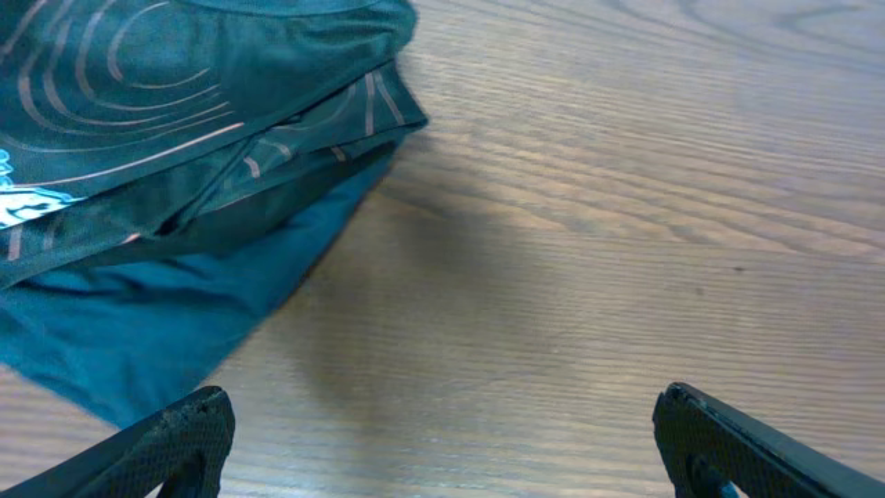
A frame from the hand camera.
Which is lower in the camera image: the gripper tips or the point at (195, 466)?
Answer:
The point at (195, 466)
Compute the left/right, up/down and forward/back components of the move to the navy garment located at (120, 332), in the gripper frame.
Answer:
Left: 13.8 cm; down: 4.3 cm; forward: 8.4 cm
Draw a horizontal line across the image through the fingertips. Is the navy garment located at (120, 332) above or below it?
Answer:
Above
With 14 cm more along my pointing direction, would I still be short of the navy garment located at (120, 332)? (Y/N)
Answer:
N
